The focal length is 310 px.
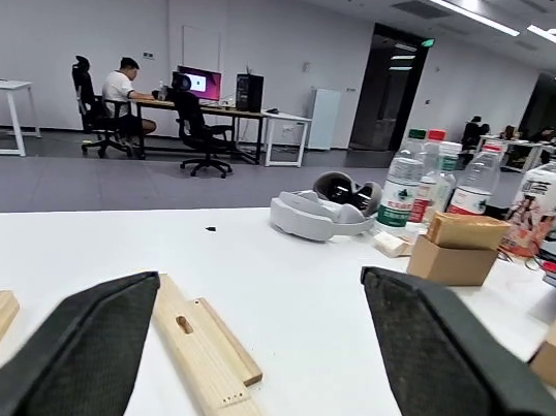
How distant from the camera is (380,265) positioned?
52.1 centimetres

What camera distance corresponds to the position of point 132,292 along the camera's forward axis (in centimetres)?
8.1

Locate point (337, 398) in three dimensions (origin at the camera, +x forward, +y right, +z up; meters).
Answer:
(0.265, 0.053, -0.171)

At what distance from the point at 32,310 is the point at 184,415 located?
211mm

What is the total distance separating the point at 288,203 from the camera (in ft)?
2.067

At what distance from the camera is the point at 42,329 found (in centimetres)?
5.8

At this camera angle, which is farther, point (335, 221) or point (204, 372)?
point (335, 221)

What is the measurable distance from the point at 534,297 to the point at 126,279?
0.607 meters

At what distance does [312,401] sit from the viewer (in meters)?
0.259

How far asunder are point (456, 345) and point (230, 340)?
0.269 m

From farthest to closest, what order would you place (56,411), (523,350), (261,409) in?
(523,350)
(261,409)
(56,411)

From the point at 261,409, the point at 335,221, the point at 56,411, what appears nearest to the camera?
the point at 56,411

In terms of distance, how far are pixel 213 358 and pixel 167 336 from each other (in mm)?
56

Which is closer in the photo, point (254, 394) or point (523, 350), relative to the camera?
point (254, 394)

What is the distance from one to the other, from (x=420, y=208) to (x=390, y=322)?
0.660m

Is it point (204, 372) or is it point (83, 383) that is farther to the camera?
point (204, 372)

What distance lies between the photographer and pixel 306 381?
0.278 m

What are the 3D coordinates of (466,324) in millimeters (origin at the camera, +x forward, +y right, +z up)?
(60, 37, -23)

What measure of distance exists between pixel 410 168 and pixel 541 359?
1.285 feet

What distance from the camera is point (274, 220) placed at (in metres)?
0.609

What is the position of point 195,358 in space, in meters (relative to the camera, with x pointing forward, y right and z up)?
(0.261, -0.072, -0.133)

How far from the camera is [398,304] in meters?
0.076

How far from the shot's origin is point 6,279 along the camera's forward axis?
13.96 inches
